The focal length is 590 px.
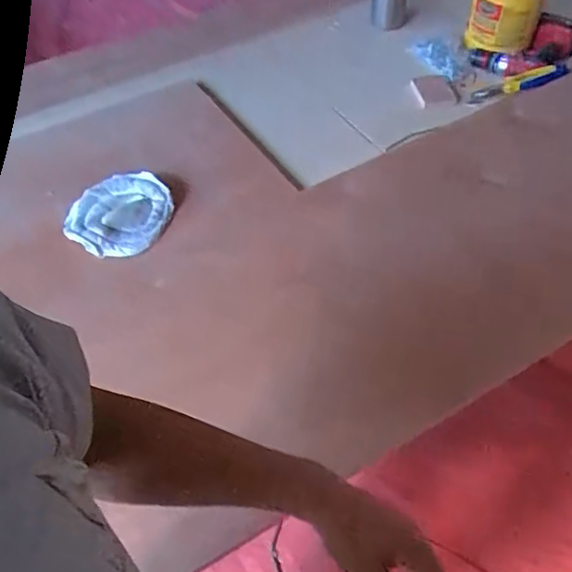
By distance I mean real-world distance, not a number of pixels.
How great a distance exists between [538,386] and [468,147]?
2.793 ft

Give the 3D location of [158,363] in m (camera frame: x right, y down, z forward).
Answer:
(-0.195, 0.118, 0.896)

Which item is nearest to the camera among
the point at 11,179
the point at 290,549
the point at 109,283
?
the point at 109,283

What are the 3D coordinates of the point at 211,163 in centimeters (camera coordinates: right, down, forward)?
(-15.9, -26.1, 124.8)

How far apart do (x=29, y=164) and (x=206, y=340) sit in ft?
2.341

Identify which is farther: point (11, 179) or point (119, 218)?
point (11, 179)

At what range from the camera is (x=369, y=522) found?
1.788 feet

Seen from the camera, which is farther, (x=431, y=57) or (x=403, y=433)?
(x=431, y=57)

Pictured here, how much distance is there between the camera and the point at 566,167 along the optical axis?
103.9 cm

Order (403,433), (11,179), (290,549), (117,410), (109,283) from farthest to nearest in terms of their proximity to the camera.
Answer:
(290,549)
(11,179)
(109,283)
(403,433)
(117,410)

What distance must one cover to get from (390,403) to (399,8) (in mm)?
1069

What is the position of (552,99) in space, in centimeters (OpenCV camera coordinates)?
(49.5, -34.7, 108.9)

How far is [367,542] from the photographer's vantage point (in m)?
0.536

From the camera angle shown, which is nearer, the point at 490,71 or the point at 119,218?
the point at 119,218

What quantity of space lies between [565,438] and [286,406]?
3.627 feet

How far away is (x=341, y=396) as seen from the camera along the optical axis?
33.73 inches

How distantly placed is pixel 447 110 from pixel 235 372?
821 mm

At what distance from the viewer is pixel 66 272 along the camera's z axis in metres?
1.084

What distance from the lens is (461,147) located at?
3.532ft

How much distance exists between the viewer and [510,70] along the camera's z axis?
4.368 ft

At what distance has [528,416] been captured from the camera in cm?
162.8

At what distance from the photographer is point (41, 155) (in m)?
1.324

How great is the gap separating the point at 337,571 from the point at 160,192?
98.2cm
